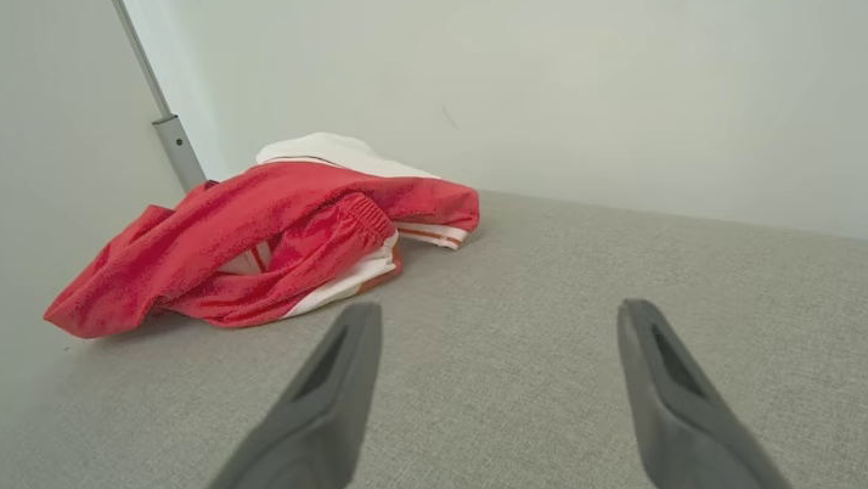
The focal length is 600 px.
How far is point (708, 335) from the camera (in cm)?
30.3
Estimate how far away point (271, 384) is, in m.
0.336
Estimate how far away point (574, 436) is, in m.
0.260
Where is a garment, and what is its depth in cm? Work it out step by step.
Position in the image: (280, 240)
Opposite edges: (45, 314), (435, 176)
Size in the image = √((435 − 45)² + (314 − 176)²) = 414 px
Real size ≈ 27.9 cm
Depth = focal length × real size ÷ size in the image = 600 × 27.9 ÷ 414 = 40.4 cm
